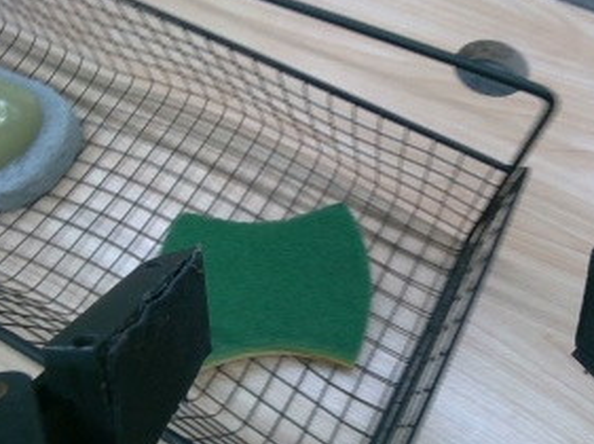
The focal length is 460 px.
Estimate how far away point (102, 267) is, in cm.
24.0
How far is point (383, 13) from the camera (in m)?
0.320
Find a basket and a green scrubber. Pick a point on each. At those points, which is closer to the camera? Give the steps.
Basket: at (225, 136), depth: about 27.4 cm
Green scrubber: at (288, 275), depth: about 21.0 cm
Depths: 21.0 < 27.4
Answer: green scrubber
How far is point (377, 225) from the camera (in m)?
0.251
